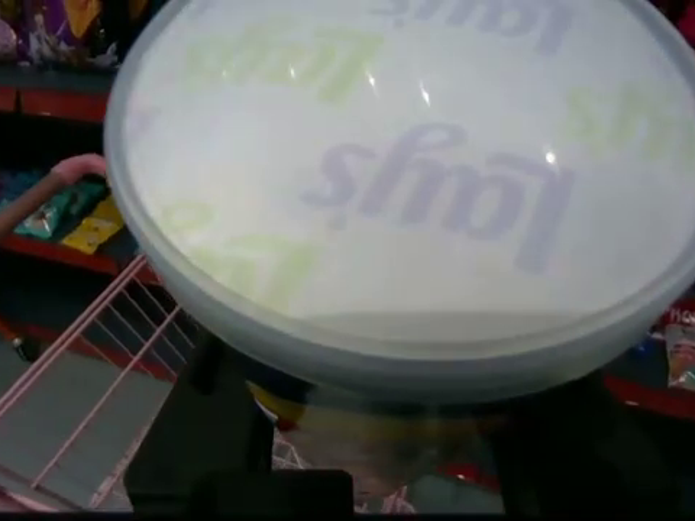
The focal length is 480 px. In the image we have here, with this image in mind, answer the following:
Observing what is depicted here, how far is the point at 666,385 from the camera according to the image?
0.757m

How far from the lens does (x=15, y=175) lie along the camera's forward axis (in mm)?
1342

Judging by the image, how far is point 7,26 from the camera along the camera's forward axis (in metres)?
0.836

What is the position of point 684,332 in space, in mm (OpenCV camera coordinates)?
(563, 120, 783)

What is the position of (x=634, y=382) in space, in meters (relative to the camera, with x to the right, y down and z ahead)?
(0.470, 0.200, 0.764)

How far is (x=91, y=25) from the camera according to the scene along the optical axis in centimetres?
76.3

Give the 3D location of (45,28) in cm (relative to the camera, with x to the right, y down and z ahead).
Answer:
(-51.7, -39.9, 79.2)

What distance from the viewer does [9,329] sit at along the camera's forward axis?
1471mm

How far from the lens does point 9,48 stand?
0.849 m

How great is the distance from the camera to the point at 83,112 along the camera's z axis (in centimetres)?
76.2

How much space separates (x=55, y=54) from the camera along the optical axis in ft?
2.628

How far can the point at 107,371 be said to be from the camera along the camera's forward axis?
4.741 ft
